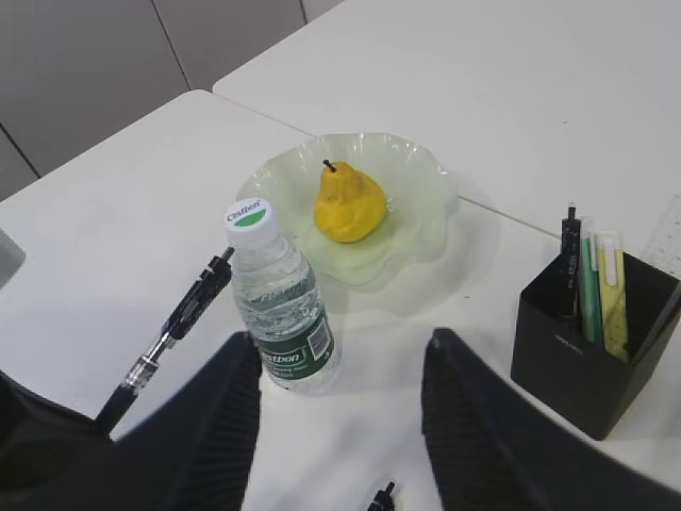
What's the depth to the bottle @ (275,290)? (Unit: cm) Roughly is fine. 34
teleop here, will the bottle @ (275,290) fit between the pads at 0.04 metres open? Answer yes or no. No.
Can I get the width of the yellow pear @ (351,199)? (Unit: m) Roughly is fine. 0.07
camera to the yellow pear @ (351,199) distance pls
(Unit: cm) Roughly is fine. 49
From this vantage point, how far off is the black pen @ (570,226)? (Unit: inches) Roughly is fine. 13
